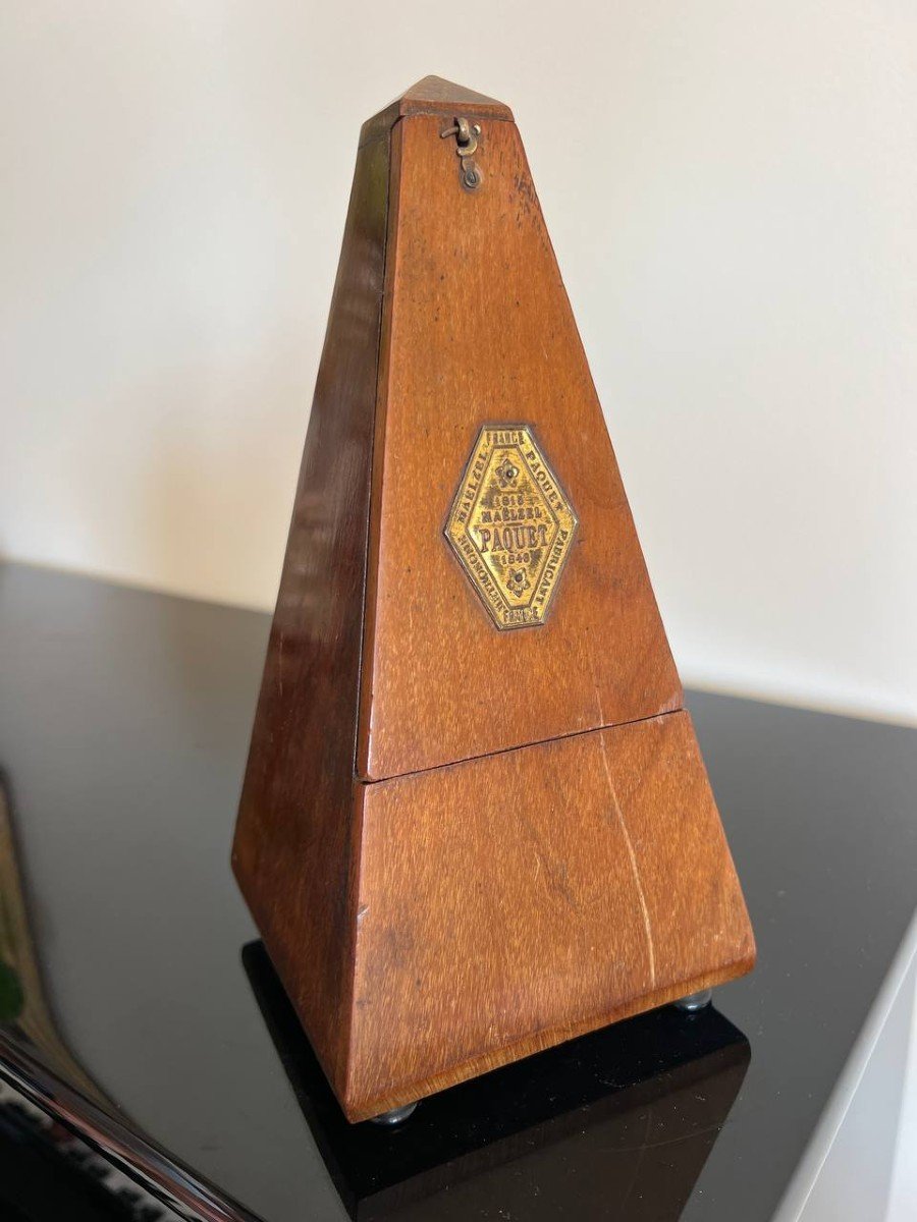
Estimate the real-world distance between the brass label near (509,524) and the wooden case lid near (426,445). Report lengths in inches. 1.0
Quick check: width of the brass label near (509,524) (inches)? 1.1
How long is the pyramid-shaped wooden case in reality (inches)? 8.4
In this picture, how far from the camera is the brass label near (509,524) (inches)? 11.9
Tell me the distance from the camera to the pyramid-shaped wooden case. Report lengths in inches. 11.7
